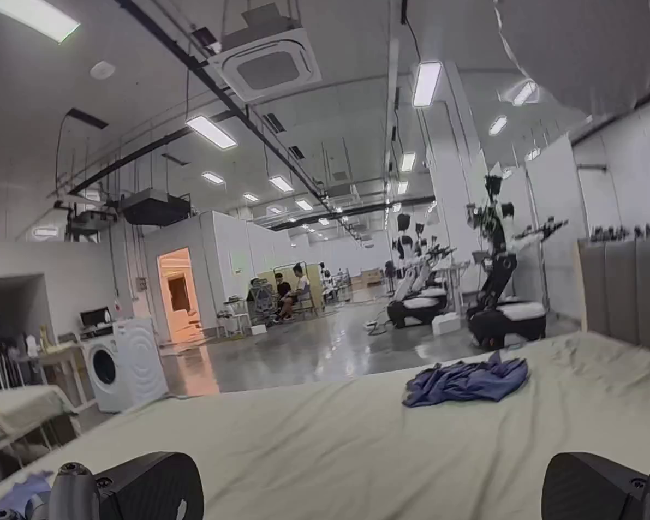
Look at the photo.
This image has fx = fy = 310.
**How far away does point x=242, y=399 sit from the point where this was shot? [cm] Round it. Digits only.**
101

**For this image, determine the depth of point x=469, y=157. [cm] Round it. Digits only.**
590

**In terms of distance to the camera, which is greater: point x=397, y=513 or point x=529, y=409?**
point x=529, y=409

